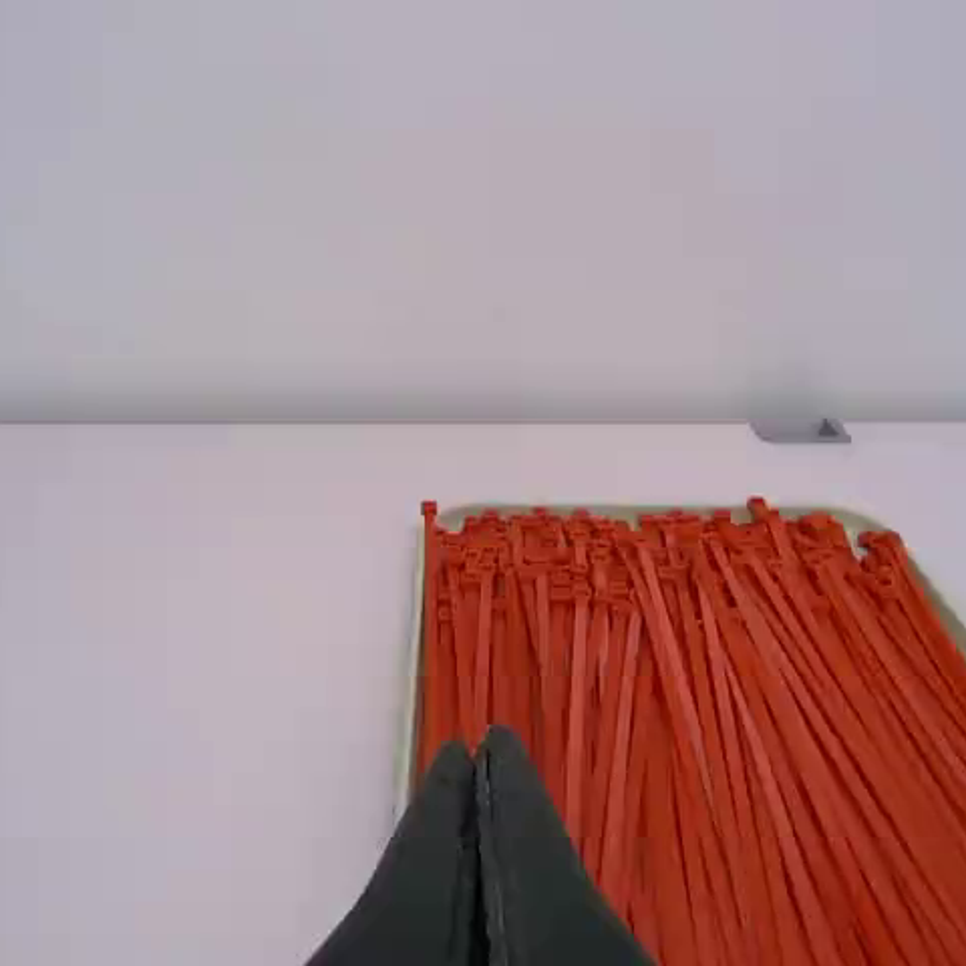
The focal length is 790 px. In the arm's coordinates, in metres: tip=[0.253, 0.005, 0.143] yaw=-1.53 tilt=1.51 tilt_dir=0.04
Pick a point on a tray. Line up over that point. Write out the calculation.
Tray: pixel (413, 665)
Going straight down, the gripper lands: below the image
Offset right in the image ≈ -0.028 m
Offset up in the image ≈ 0.200 m
Image right, in the arm's axes = (cos(yaw), sin(yaw)) = (cos(-1.53), sin(-1.53)) = (0.041, -0.999)
Image up, in the arm's axes = (-sin(yaw), cos(yaw)) = (0.999, 0.041)
Move = offset right × image right + offset up × image up = -0.028 × (0.041, -0.999) + 0.200 × (0.999, 0.041) = (0.199, 0.036) m
Target = tip + move = (0.253, 0.005) + (0.199, 0.036) = (0.452, 0.041) m
Distance to move = √(0.199² + 0.036²) = 0.202 m
Lined up to begin with (within 0.02 m)? 0.202 ≥ 0.02, so no
